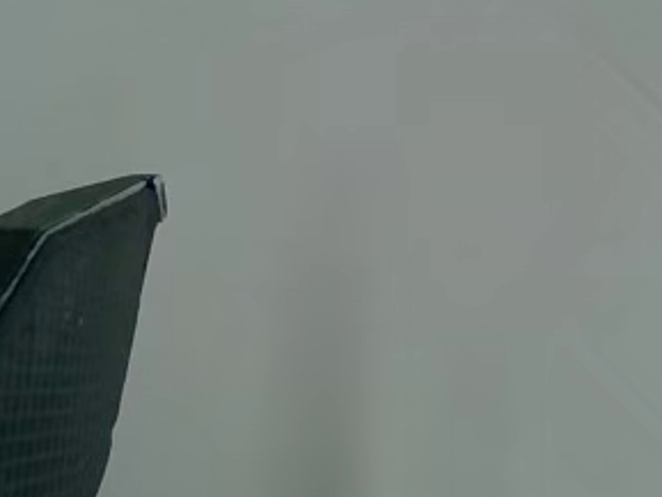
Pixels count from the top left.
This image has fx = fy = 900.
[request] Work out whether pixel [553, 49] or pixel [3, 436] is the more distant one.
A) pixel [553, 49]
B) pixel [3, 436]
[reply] A
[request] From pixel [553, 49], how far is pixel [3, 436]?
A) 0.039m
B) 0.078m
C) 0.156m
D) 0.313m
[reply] D
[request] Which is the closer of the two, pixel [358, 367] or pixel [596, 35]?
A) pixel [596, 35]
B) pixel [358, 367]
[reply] B
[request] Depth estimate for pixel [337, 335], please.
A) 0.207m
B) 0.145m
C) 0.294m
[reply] A
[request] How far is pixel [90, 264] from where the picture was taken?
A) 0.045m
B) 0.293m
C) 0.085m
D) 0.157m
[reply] C
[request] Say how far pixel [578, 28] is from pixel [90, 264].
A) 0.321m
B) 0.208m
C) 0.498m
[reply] A
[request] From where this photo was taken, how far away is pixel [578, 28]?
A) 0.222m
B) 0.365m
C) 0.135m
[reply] B
